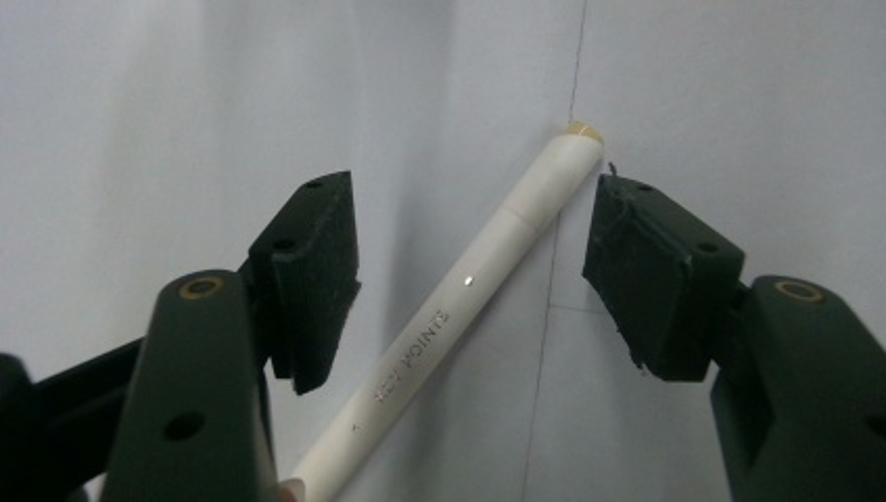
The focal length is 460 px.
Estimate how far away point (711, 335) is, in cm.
7.7
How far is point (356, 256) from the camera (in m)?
0.106
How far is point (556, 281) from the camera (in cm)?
12.0
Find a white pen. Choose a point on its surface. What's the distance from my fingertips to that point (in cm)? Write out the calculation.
Where the fingertips would meet: pixel (463, 231), depth ≈ 10.8 cm
White pen: pixel (471, 304), depth ≈ 11.3 cm
Forward = object depth − fingertip depth = 11.3 − 10.8 = 0.5 cm
Right of the fingertips ≈ 0.2 cm
Down from the fingertips ≈ 1.8 cm
Total distance = √(forward² + right² + down²) = √(0.5² + 0.2² + 1.8²) = 1.9 cm
